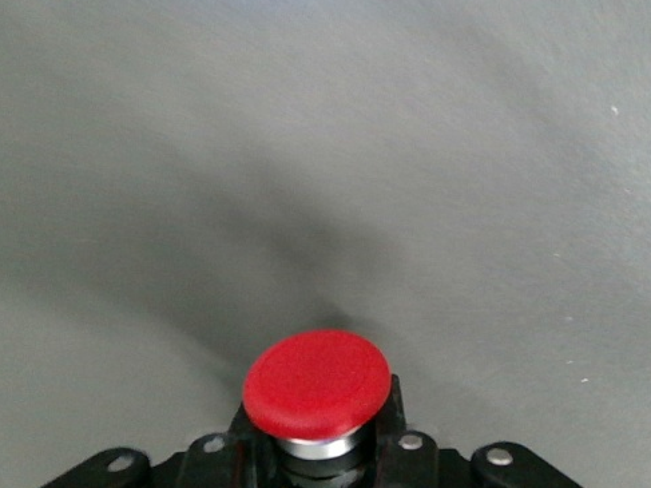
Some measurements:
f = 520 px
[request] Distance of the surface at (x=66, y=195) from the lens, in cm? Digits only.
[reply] 17.7
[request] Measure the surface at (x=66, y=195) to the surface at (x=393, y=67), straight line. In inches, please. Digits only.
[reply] 4.5
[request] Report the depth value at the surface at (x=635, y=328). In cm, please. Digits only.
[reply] 16.7
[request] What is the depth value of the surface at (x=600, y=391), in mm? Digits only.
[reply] 178
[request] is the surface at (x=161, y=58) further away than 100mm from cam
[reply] Yes.
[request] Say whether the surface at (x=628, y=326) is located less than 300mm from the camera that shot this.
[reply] Yes.
